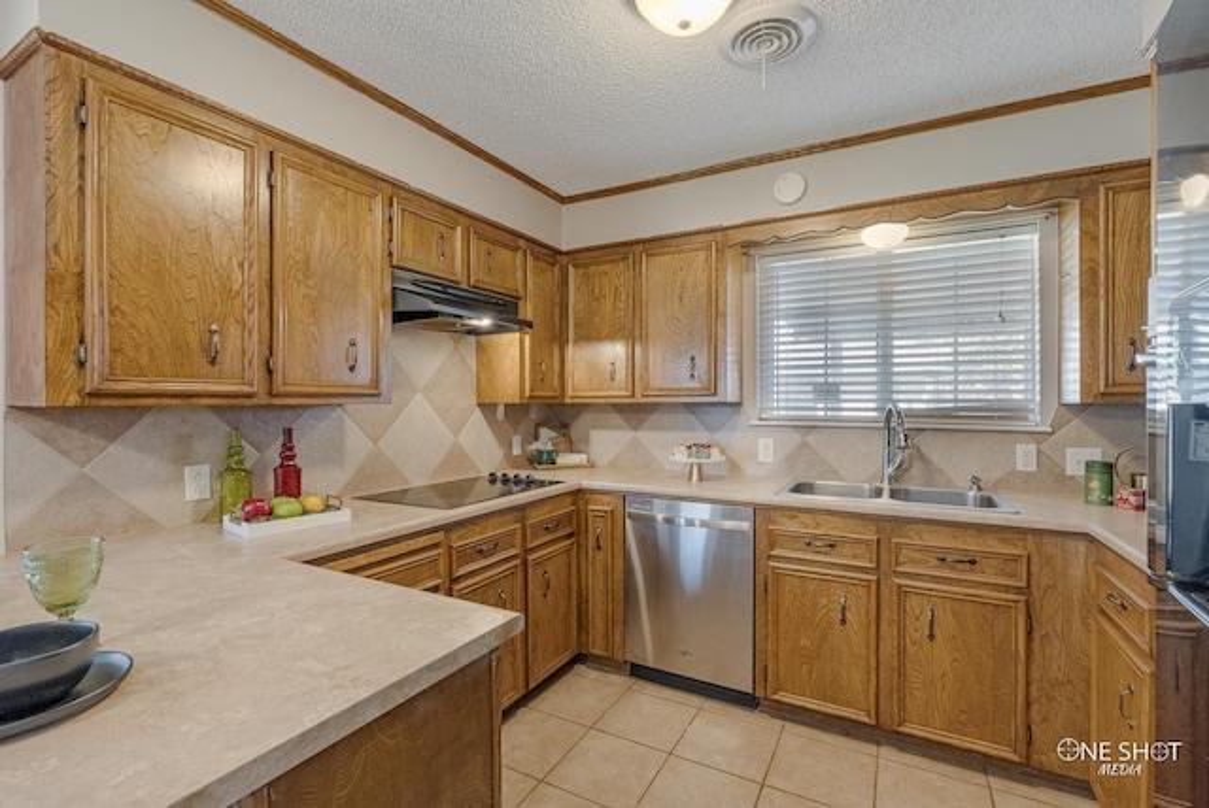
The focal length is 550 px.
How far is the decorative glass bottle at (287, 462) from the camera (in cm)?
200.6
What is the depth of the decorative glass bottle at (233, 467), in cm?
188.9
